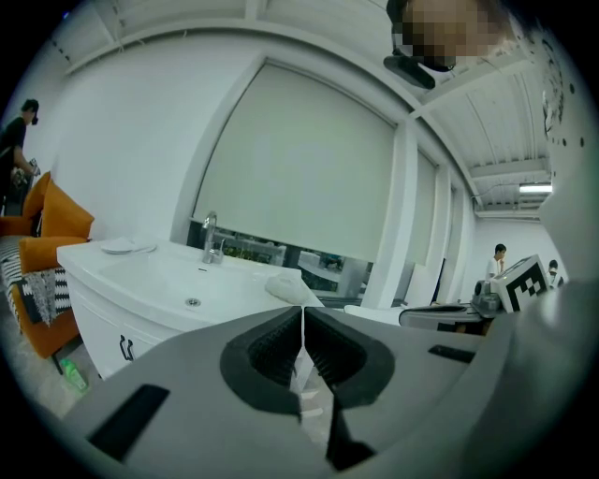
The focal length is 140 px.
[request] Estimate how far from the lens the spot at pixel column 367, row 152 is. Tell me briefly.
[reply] It's 112.0 cm away.
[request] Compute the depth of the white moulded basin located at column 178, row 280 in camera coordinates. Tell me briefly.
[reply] Around 44.7 cm.
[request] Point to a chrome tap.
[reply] column 211, row 238
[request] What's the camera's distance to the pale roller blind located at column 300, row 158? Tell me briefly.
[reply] Somewhere near 95.6 cm.
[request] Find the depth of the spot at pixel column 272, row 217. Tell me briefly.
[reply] Somewhere near 94.1 cm.
